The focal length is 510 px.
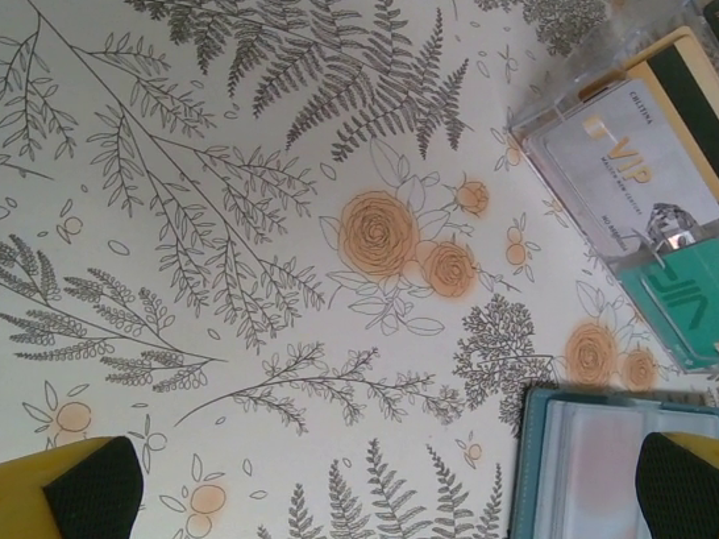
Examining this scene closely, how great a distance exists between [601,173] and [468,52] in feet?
0.30

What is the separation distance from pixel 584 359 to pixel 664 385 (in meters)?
0.07

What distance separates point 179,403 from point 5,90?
0.13 m

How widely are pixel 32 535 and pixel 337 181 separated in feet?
0.59

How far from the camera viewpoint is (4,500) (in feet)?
0.23

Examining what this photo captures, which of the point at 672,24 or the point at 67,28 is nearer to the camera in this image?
the point at 67,28

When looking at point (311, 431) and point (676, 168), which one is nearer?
point (311, 431)

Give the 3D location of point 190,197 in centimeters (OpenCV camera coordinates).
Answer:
(-6.6, -2.8, 20.2)

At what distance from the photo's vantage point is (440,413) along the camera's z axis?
0.24 meters

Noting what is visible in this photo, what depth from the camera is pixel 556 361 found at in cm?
27.4

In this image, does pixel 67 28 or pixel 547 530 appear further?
pixel 547 530

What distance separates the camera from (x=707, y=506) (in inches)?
2.84

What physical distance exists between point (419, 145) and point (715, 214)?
15.6 centimetres

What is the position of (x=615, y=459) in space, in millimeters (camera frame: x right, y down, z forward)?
(137, 102, 268)

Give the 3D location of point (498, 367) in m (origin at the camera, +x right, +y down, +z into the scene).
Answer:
(0.071, 0.049, 0.258)

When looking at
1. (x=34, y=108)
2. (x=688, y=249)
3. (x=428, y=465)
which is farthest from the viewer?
(x=688, y=249)

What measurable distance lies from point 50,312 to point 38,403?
0.102ft

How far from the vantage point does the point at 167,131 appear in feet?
0.66

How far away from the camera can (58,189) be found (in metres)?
0.18

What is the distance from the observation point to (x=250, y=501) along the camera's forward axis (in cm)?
20.5

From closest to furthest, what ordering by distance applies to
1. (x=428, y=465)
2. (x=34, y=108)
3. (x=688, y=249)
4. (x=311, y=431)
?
1. (x=34, y=108)
2. (x=311, y=431)
3. (x=428, y=465)
4. (x=688, y=249)

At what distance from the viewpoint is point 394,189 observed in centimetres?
24.0

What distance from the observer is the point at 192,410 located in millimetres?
198
